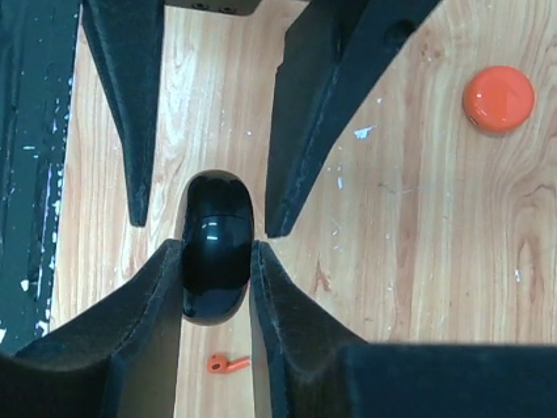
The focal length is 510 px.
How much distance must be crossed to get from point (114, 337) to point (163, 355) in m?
0.029

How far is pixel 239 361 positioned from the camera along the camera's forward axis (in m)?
0.386

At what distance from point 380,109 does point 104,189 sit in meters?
0.221

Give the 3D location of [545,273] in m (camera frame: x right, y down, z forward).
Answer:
(0.203, 0.049, 0.405)

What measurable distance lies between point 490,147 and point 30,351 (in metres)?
0.392

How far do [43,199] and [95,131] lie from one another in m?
0.065

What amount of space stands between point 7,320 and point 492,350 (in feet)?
1.350

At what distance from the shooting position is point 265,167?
1.277ft

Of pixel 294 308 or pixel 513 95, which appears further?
pixel 513 95

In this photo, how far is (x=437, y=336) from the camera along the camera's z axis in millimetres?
399

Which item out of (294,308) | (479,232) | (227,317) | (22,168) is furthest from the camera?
(479,232)

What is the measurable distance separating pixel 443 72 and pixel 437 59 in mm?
11

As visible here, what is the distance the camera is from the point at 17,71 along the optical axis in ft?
1.227

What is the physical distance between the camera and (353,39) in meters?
0.131

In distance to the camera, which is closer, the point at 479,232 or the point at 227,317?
the point at 227,317

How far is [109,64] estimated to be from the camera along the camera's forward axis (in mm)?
122

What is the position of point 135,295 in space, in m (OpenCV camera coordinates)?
(-0.029, 0.017, 0.100)

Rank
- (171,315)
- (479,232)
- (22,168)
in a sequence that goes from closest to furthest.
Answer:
(171,315)
(22,168)
(479,232)

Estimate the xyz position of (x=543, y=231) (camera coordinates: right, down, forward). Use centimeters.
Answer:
(20.2, 1.7, 40.5)

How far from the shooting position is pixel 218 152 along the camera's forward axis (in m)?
0.387

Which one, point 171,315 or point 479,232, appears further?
point 479,232

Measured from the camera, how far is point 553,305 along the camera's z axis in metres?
0.405

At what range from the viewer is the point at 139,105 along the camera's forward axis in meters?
0.132
